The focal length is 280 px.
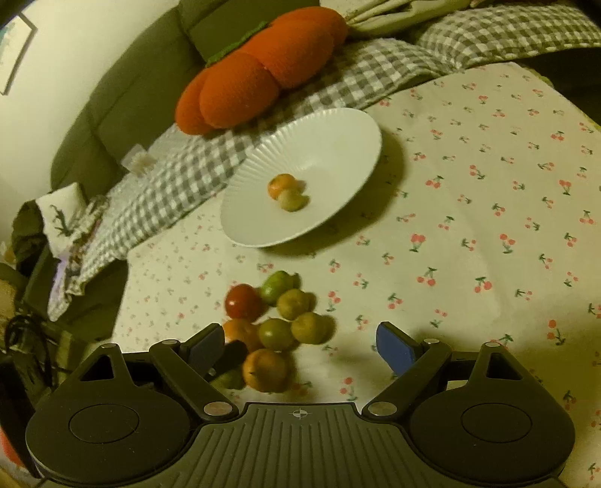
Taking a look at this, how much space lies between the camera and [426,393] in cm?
6.6

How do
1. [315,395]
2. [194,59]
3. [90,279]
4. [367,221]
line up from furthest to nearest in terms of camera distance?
[194,59] > [90,279] > [367,221] > [315,395]

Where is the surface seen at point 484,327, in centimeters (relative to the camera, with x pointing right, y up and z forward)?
(12.3, -4.5, 15.5)

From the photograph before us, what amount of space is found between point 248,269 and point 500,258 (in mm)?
248

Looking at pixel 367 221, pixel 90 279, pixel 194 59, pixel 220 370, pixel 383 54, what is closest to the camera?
pixel 220 370

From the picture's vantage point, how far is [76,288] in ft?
2.324

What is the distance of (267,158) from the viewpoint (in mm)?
370

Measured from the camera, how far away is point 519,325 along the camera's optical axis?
14.0cm

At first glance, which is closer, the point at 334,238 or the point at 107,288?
the point at 334,238

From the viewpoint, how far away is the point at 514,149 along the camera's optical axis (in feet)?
0.647

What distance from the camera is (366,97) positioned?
329mm

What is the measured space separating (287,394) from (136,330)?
12.61 inches

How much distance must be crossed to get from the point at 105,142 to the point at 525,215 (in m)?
1.333

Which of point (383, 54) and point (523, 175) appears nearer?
point (523, 175)

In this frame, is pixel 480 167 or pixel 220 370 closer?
pixel 220 370

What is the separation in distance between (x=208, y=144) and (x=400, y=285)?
40.9 centimetres

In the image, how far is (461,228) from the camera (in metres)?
0.199

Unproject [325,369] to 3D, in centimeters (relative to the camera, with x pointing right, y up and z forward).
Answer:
(1.9, -8.5, 20.5)

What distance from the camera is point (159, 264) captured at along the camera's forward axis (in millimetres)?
459

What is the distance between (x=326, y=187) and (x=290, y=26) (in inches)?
10.73

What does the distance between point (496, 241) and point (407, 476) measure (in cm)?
19.8

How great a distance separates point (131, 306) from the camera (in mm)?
448

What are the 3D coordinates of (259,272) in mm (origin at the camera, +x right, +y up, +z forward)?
(-45, -14, 299)
